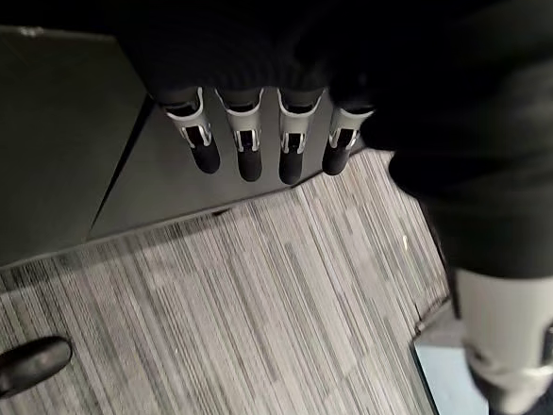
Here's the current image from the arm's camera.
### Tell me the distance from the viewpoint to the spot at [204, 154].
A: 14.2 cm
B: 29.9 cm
A: 14.2 cm

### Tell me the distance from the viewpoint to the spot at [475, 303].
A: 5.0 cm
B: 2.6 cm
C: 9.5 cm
C: 9.5 cm

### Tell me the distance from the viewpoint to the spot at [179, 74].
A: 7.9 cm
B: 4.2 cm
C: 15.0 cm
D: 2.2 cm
A: 7.9 cm

